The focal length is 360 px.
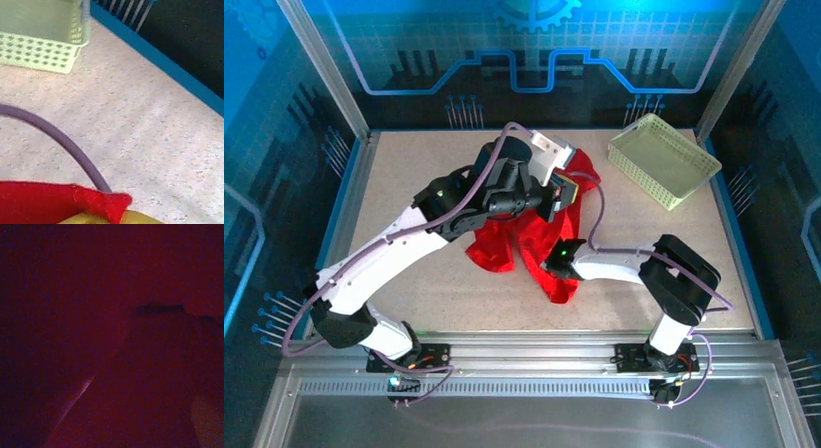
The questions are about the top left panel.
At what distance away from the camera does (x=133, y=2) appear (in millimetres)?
715

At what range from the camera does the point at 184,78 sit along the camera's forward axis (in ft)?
2.362

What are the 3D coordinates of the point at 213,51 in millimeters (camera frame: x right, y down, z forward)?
(190, -114, 677)

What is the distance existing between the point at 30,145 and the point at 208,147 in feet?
1.006

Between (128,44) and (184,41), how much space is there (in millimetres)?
109

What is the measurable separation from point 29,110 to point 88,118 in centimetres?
9.6

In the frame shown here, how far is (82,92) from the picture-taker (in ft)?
2.022

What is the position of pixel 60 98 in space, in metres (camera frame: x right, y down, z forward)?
(-0.084, -0.022, 0.595)

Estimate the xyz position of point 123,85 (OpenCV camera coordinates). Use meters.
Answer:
(0.020, -0.047, 0.653)

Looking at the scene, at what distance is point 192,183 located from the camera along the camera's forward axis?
58.4 centimetres

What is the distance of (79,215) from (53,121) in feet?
1.602

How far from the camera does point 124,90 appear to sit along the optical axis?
2.126ft

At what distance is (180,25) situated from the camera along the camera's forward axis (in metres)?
0.684

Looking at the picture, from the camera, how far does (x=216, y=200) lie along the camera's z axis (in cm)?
57.9

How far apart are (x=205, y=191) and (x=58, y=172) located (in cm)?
23.7

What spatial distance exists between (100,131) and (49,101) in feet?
0.313

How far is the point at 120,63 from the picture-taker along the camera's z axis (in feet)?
2.237

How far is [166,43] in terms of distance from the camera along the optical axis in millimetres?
728
